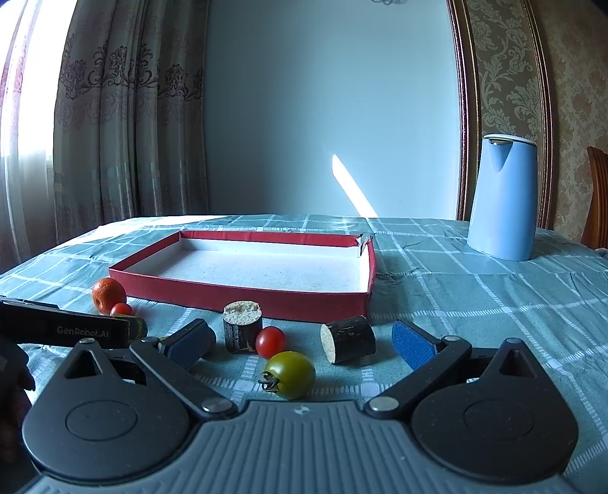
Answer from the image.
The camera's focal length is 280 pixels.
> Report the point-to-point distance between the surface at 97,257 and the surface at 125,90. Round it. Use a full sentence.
From the surface at 97,257 to the surface at 125,90 it is 80 centimeters.
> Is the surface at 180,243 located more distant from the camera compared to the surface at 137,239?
no
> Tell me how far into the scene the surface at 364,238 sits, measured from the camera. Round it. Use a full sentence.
The estimated depth of the surface at 364,238 from the camera is 42 centimeters.
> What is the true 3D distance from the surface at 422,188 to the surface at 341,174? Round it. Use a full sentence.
The distance separating the surface at 422,188 and the surface at 341,174 is roughly 35 centimeters.
